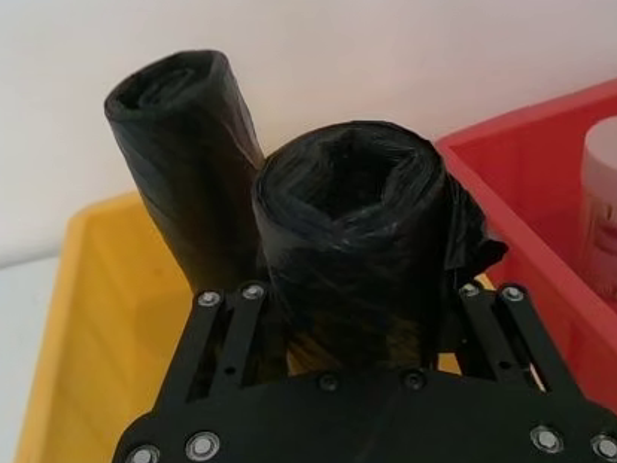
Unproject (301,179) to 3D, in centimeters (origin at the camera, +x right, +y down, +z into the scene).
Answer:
(-0.1, -1.2, 13.9)

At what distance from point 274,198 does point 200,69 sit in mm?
86

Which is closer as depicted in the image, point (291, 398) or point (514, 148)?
point (291, 398)

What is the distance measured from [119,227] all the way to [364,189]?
227 millimetres

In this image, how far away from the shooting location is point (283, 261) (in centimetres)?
13.4

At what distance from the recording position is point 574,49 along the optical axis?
0.392 metres

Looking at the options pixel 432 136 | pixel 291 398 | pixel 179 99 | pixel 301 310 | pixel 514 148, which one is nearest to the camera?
pixel 291 398

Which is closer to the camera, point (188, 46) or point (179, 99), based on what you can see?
point (179, 99)

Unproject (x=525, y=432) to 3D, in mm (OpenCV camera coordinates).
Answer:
(39, 36, 106)

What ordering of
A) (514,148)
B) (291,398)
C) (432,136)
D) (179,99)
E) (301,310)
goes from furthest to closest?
(432,136) > (514,148) > (179,99) > (301,310) > (291,398)

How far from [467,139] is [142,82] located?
7.18 inches

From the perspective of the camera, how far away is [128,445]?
110 mm

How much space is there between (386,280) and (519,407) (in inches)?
1.42

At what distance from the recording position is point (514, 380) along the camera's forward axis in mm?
130

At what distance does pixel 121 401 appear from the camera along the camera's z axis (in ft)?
0.977

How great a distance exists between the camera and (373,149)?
0.469 feet

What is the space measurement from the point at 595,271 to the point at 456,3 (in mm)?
187

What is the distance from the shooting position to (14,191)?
15.50 inches

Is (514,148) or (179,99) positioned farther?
(514,148)

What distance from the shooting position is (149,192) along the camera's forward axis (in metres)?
0.202

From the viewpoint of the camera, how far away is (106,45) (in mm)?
340

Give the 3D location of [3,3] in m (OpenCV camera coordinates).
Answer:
(-0.165, -0.124, 0.317)

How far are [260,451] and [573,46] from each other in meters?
0.382
